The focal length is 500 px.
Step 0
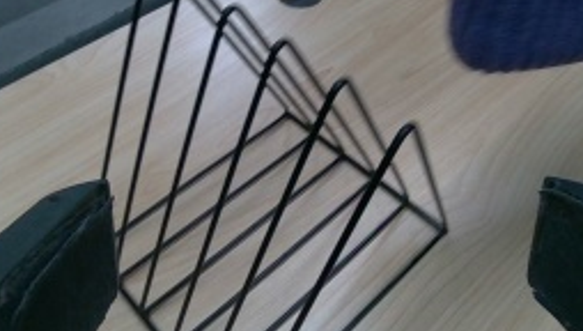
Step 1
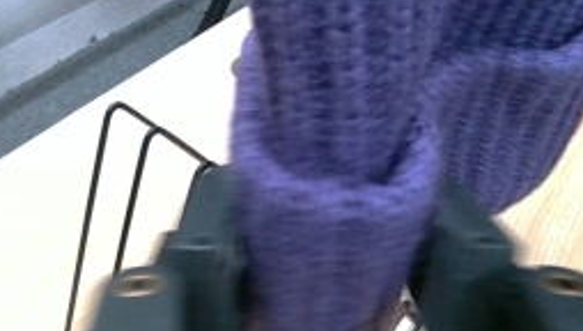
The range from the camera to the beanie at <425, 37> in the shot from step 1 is 75 mm.
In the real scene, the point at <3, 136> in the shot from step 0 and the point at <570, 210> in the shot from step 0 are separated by 429 mm, point to point.
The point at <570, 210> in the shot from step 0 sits 82 mm from the camera.
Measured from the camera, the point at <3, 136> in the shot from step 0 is 402 mm away.
